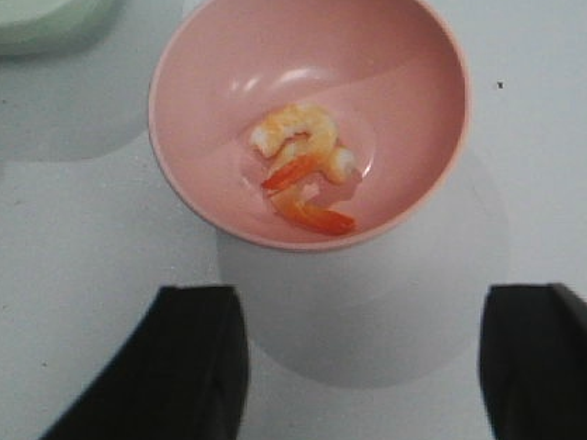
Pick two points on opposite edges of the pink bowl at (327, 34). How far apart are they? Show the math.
True size ≈ 13.2 cm
Opposite edges: (149, 106), (466, 106)
Apparent size = 466 − 149 = 317 px
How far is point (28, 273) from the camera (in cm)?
32.2
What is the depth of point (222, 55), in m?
0.320
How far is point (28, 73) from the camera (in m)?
0.366
